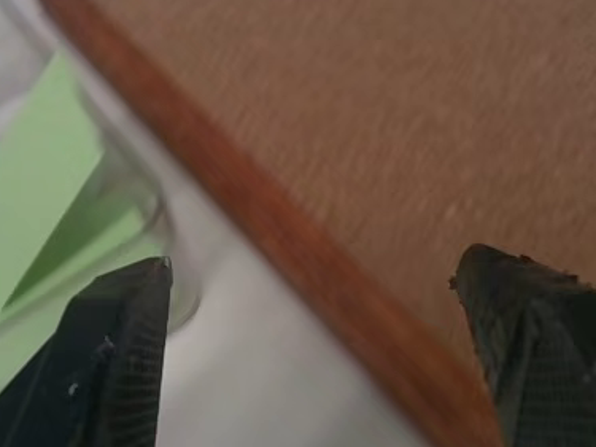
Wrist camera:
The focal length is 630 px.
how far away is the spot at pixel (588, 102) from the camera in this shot 8.8 inches.
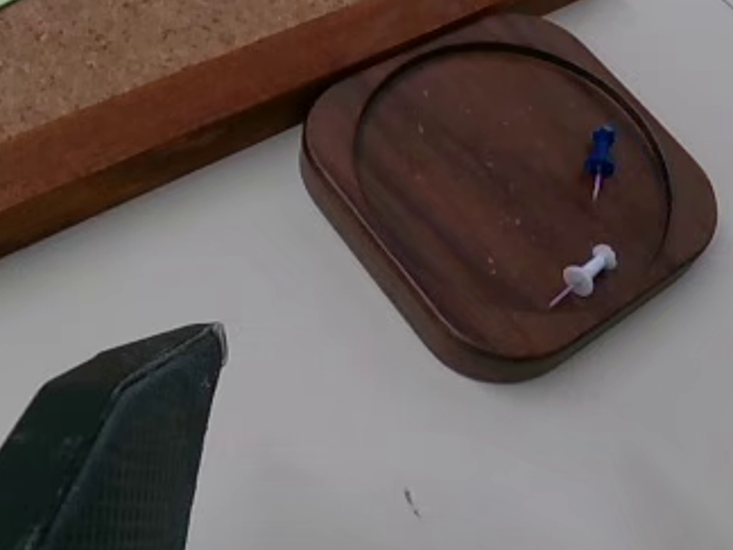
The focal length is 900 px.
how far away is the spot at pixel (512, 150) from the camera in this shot 8.9 inches.
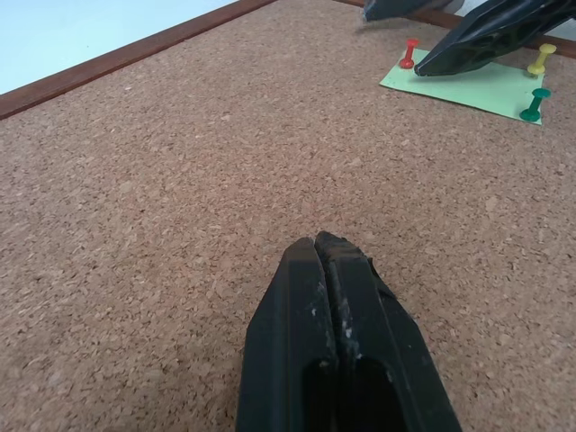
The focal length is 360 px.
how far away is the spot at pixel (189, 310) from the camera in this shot 3.8 inches.
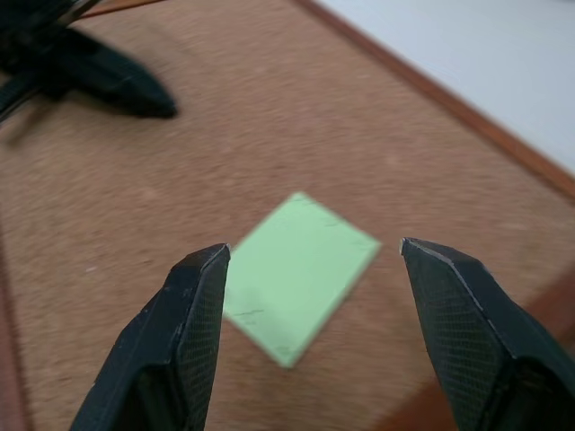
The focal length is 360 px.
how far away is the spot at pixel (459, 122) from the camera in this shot 9.5 inches.
